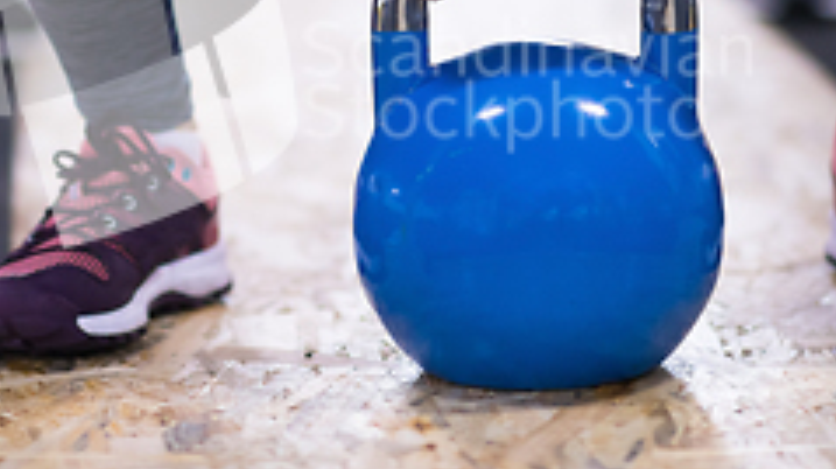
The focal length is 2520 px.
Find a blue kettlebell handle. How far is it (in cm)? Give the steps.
Position in the image: (655, 19)
Edges: (372, 22), (697, 15)
Size in pixels = sqrt((697 - 372)**2 + (22 - 15)**2) = 325 px
Actual size ~ 18.0 cm
Distance = focal length * actual size / size in pixels = 2520 * 18.0 / 325 = 139.6 cm
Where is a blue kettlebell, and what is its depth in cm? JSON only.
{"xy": [536, 194], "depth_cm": 133.7}
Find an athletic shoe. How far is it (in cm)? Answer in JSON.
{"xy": [110, 250], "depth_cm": 149.4}
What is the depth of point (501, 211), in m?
1.340
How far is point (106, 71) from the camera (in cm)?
152.7
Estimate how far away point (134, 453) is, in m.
1.357
